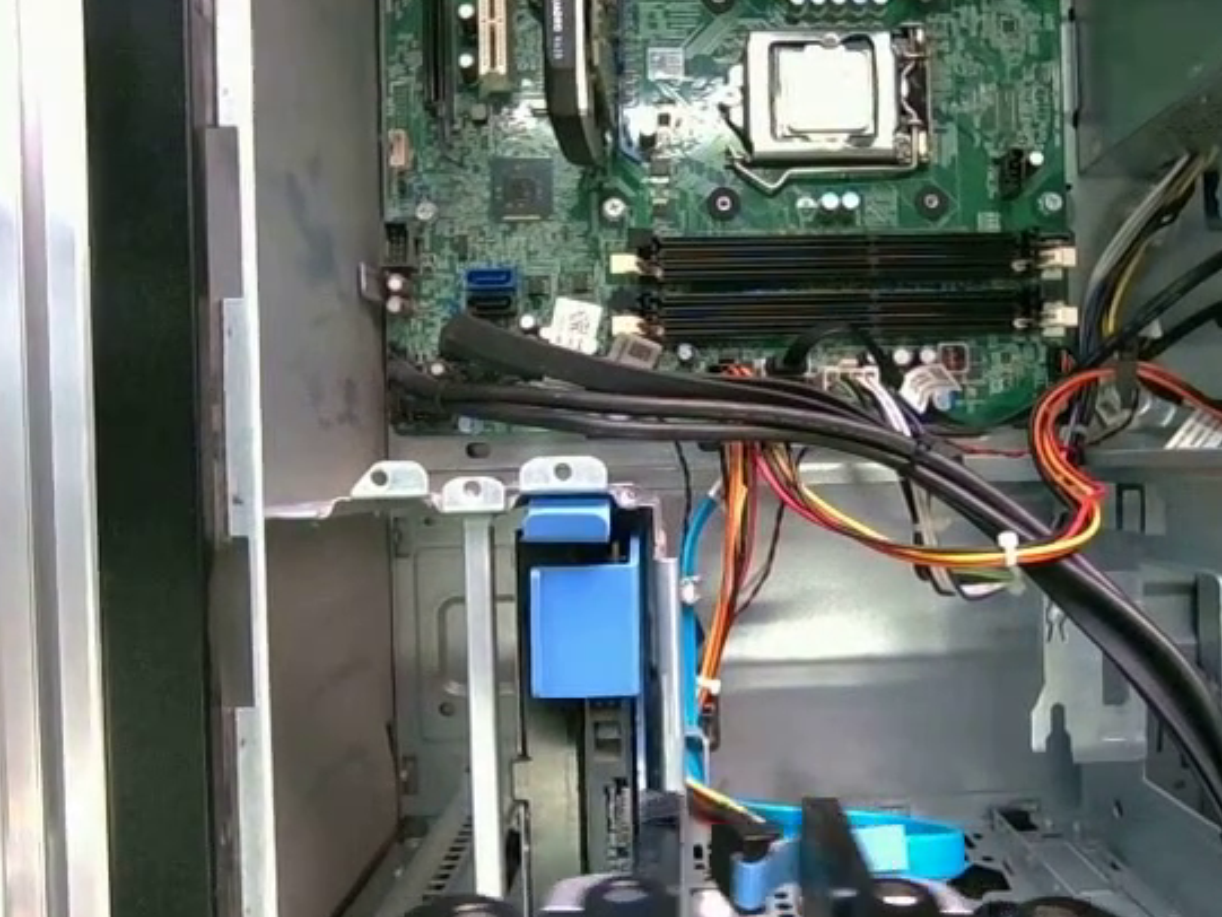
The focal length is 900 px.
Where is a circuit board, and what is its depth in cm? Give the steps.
Location: (484, 193)
Edge pixels: (385, 145), (1062, 130)
Size in pixels = √((1062 - 385)² + (145 - 130)²) = 677 px
True size ≈ 24.2 cm
Distance from the camera = focal length × true size / size in pixels = 900 × 24.2 / 677 = 32.2 cm
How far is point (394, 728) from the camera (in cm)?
32.0
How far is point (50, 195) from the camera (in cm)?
32.6
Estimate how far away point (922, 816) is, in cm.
33.4
